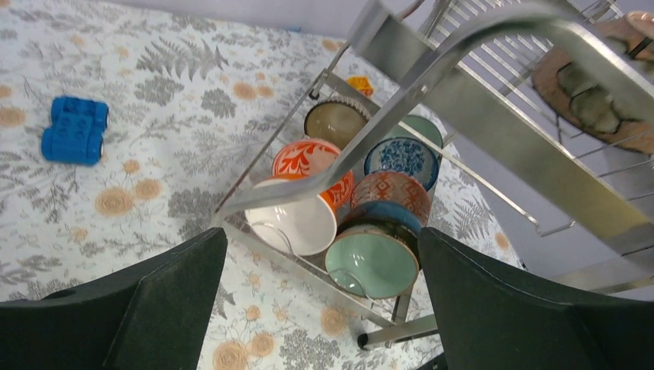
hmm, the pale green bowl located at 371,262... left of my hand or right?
Right

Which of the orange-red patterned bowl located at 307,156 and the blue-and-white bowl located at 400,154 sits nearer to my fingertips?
The orange-red patterned bowl

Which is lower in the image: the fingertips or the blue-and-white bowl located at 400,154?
The fingertips

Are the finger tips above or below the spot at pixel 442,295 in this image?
Above

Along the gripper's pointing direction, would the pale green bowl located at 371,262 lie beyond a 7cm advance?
Yes

